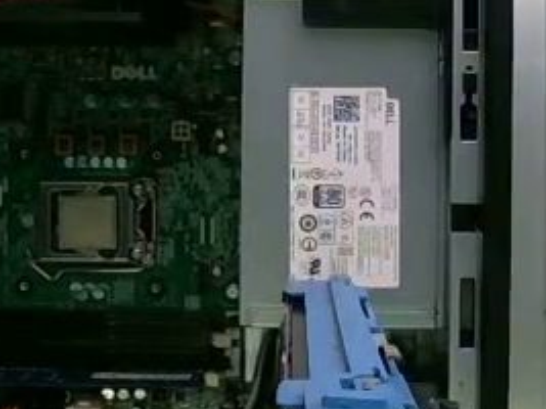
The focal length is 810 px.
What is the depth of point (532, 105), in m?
0.470
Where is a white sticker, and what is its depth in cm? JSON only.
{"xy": [342, 127], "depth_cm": 31.3}
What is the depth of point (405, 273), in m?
0.312
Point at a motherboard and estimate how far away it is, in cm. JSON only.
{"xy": [29, 213], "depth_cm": 45.4}
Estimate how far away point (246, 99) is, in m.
0.314
